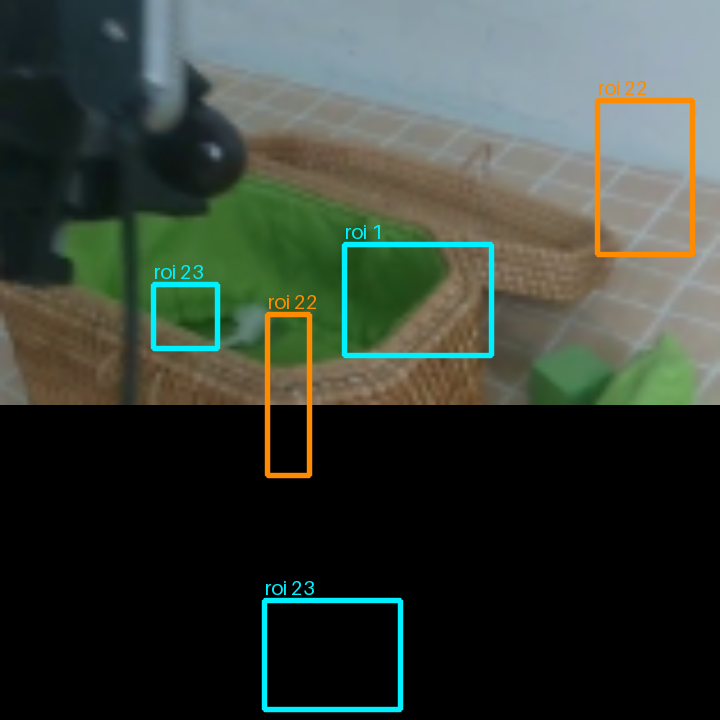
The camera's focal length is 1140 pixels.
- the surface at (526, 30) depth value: 94.2 cm
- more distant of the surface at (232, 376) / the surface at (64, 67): The surface at (232, 376)
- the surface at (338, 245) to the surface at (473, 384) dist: 11.7 cm
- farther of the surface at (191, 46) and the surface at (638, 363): The surface at (191, 46)
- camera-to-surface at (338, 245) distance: 66.1 cm
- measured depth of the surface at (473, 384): 60.5 cm
